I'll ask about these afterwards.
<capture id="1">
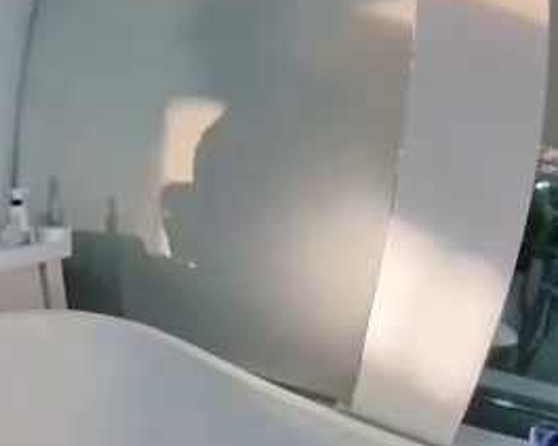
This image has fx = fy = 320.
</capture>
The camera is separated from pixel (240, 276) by 793 mm.
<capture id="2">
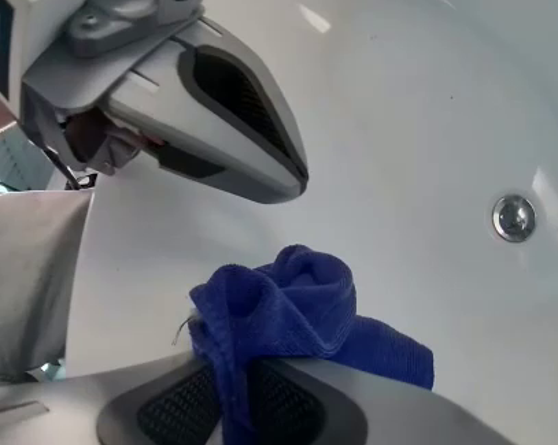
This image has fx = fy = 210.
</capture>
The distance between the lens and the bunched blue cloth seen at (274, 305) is 98 mm.
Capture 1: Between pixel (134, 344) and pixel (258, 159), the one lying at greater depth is pixel (258, 159).
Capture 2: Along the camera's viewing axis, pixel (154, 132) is 70 mm out.
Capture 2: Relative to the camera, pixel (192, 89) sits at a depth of 77 mm.
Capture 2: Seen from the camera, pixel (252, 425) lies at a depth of 71 mm.
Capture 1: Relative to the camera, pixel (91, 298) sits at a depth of 1030 mm.
